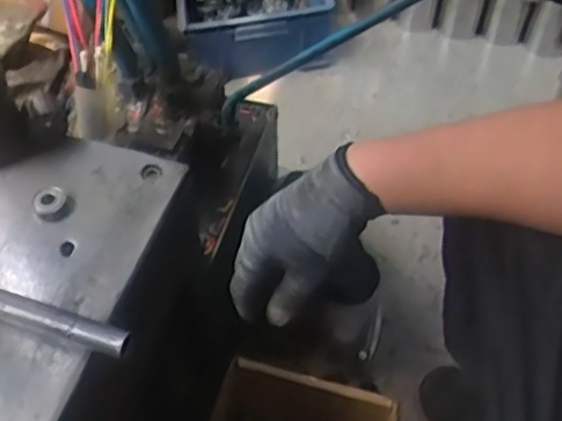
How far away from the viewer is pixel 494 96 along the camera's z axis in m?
1.322

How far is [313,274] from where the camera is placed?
0.506 meters

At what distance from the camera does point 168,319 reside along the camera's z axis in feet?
2.580

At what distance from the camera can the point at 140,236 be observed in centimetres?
55.1

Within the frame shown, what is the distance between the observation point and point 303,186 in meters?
0.515

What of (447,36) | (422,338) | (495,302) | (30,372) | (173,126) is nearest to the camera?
(30,372)

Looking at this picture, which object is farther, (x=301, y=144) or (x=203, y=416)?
(x=301, y=144)

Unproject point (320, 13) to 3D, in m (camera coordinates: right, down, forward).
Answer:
(0.074, -0.371, 1.226)

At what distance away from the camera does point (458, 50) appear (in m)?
1.367

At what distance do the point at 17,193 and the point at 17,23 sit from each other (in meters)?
0.318

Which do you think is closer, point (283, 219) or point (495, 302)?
point (283, 219)

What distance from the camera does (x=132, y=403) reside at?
793 mm

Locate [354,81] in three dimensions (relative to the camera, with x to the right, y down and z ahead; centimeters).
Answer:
(14.2, -25.0, 127.8)

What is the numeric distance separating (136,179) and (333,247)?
203mm

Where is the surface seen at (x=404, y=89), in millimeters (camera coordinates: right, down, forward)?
(246, -240, 1313)

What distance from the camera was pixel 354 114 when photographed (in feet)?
4.113

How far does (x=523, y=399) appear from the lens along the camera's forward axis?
1.857 ft

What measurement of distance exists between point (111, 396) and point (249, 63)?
73.7cm

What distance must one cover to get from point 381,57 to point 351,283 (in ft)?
2.191

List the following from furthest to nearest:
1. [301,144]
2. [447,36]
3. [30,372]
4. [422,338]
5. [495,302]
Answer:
[447,36]
[301,144]
[422,338]
[495,302]
[30,372]

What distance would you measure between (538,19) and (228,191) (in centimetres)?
83.2

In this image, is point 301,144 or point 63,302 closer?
point 63,302

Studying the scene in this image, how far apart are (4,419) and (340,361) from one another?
1.819ft
